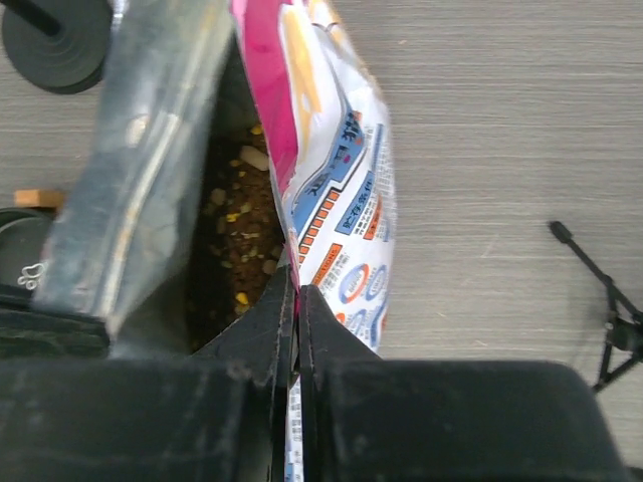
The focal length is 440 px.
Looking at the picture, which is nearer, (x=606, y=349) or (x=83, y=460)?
(x=83, y=460)

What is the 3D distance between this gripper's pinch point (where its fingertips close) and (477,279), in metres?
0.33

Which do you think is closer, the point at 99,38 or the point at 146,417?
the point at 146,417

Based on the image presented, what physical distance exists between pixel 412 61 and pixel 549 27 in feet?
0.45

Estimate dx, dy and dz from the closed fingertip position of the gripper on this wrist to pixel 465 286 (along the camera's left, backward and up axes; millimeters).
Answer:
(-149, -282, -28)

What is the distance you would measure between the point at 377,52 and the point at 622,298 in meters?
0.32

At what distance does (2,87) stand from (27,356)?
418 millimetres

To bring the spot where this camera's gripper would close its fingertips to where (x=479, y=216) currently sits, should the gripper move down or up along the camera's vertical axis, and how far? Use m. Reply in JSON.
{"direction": "up", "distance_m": 0.041}

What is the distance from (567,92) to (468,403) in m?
0.48

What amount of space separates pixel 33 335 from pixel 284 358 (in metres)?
0.08

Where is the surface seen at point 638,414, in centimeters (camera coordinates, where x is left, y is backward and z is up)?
(-31.5, -43.9, -17.3)

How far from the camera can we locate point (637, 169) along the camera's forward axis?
0.43 meters

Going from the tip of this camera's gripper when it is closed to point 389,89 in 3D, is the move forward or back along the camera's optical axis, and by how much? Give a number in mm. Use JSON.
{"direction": "forward", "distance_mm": 274}

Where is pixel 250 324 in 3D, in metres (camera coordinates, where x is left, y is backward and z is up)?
(0.017, -0.103, -0.020)

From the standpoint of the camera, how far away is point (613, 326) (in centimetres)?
40.0

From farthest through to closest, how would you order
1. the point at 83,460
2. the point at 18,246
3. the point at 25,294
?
the point at 18,246, the point at 25,294, the point at 83,460

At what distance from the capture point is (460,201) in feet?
1.41

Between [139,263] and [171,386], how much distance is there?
0.11m

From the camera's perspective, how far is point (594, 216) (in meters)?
0.43

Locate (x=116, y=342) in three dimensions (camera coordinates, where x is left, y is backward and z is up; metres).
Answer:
(0.067, -0.138, -0.033)

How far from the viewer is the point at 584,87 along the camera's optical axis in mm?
428

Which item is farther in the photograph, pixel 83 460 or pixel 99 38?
pixel 99 38

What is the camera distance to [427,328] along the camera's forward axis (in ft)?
1.42

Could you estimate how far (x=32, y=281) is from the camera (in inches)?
15.60

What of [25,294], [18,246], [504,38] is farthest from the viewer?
[504,38]

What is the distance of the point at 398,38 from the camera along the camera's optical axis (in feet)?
1.39

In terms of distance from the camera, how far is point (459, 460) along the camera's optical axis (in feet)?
0.10
